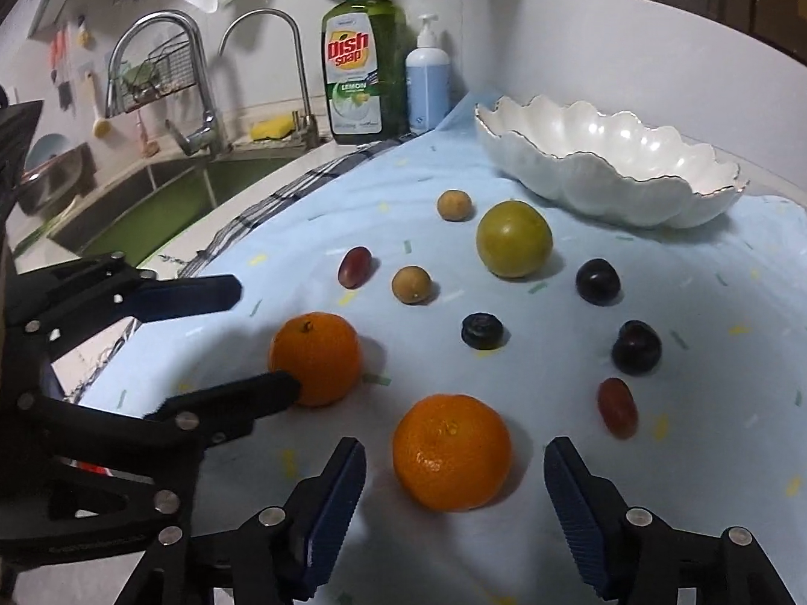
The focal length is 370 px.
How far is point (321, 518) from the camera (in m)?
0.07
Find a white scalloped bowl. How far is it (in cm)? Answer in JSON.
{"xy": [612, 169], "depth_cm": 21.7}
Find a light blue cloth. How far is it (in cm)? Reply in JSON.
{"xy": [762, 413], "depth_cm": 15.3}
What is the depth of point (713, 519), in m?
0.12
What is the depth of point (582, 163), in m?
0.23
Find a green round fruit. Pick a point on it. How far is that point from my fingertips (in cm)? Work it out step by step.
Where the fingertips would meet: at (457, 446), depth ~ 12.9 cm
Green round fruit: at (514, 239), depth ~ 20.8 cm
Ahead = object depth - fingertip depth = 20.8 - 12.9 = 7.9 cm
Right of the fingertips ~ 3.4 cm
Down from the fingertips ~ -9.7 cm
Total distance = sqrt(ahead**2 + right**2 + down**2) = sqrt(7.9**2 + 3.4**2 + (-9.7)**2) = 13.0 cm
